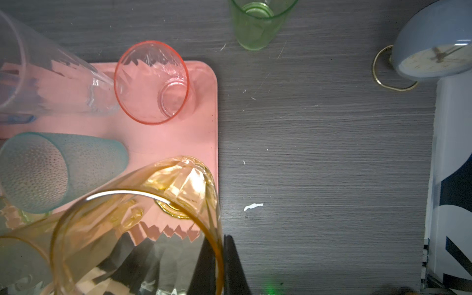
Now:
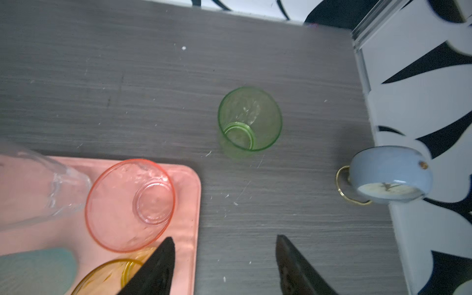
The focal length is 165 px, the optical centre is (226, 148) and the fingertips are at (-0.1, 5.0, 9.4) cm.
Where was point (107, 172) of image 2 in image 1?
[124, 60]
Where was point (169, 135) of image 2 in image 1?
[180, 31]
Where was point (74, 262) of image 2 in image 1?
[125, 150]
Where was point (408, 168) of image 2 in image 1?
out of view
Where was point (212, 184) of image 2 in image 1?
[228, 80]
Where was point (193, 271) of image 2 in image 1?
[216, 155]
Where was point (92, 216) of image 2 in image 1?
[124, 103]
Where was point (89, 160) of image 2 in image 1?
[111, 65]
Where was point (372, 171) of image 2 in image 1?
[425, 36]
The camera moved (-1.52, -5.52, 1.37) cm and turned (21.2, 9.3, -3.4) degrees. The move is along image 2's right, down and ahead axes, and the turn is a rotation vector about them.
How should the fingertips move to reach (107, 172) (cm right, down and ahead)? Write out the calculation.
Same point in image 1: (124, 60)
Lens distortion: small, but non-square pixels can throw off triangulation
Depth ≈ 16.7 cm
Right of the camera = (x − centre x) × depth ÷ focal length = (107 − 226) × 16.7 ÷ 165 = -12.0 cm
Down from the camera = (y − centre y) × depth ÷ focal length = (172 − 148) × 16.7 ÷ 165 = 2.4 cm
From the fingertips = (right, down, depth) − fingertips = (-12.0, 2.4, 16.7) − (-0.1, 5.0, 9.4) = (-11.9, -2.6, 7.3) cm
Is that point where the fingertips would close? no
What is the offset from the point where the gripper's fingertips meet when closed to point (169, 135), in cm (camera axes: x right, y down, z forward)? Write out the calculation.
Same point in image 1: (180, 31)
Lens distortion: small, but non-square pixels can throw off triangulation
Depth ≈ 28.3 cm
Right of the camera ≈ -9.6 cm
Down from the camera ≈ -2.1 cm
From the fingertips = (right, down, depth) − fingertips = (-9.6, -2.1, 28.3) − (-0.1, 5.0, 9.4) = (-9.5, -7.1, 18.9) cm
Is that point where the fingertips would close? no
